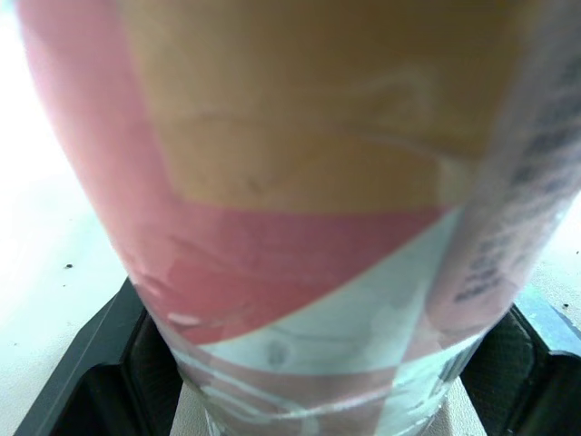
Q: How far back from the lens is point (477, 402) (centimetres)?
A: Around 7.3 cm
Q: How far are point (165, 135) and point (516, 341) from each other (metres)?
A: Around 0.069 m
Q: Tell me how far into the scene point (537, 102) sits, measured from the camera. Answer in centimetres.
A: Around 4.6 cm
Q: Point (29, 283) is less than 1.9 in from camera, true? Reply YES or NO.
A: NO
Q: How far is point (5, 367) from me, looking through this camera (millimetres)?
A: Around 97 mm
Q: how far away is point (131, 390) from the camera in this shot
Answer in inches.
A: Around 2.4 in
